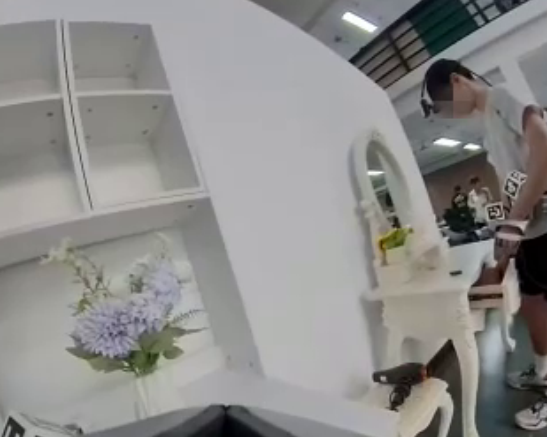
<question>Please compute the straight-line distance between the point at 273,121 and the point at 160,158. Measure in millimetres. Roughly is fine. Use a full sentence.</question>
<answer>The point at 160,158 lies at a distance from the point at 273,121 of about 598 millimeters.</answer>
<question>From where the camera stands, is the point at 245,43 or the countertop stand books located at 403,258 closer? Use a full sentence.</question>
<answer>I can't tell, because I don't see any countertop stand books.</answer>
<question>Give me the range from the camera to the flowers located at 130,324. Measure in millimetres. Roughly is fine. Tell me briefly.</question>
<answer>The depth of the flowers located at 130,324 is 214 millimeters.</answer>
<question>What depth would a depth sensor at the camera report for the white dressing table? Measure in millimetres. Roughly is fine. Use a full sentence.</question>
<answer>Looking through the camera, the white dressing table is about 987 millimeters away.</answer>
